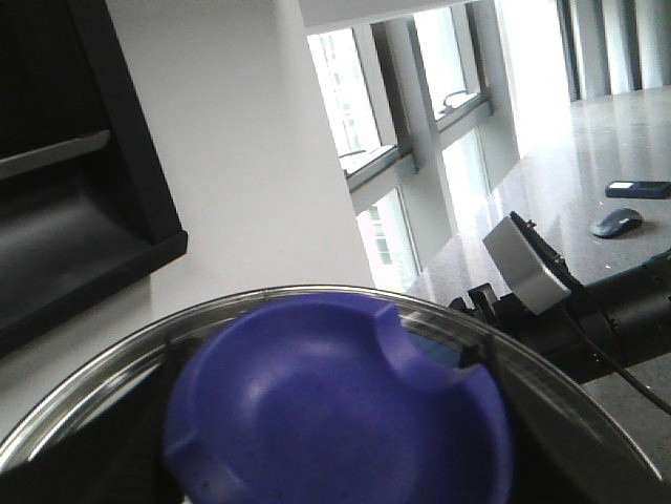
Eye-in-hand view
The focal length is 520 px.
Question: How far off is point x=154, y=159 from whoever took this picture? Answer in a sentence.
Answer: Along the camera's viewing axis, point x=154, y=159 is 18.2 in out.

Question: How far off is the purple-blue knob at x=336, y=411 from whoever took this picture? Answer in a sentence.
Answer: Along the camera's viewing axis, the purple-blue knob at x=336, y=411 is 4.0 in out.

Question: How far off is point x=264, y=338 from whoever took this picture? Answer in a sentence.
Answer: Along the camera's viewing axis, point x=264, y=338 is 4.2 in out.

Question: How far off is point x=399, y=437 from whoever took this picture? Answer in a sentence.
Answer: Along the camera's viewing axis, point x=399, y=437 is 3.9 in out.

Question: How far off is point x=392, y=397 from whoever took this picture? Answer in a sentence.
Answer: Along the camera's viewing axis, point x=392, y=397 is 4.0 in out.

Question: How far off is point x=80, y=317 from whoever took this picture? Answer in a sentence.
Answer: Along the camera's viewing axis, point x=80, y=317 is 17.7 in out.

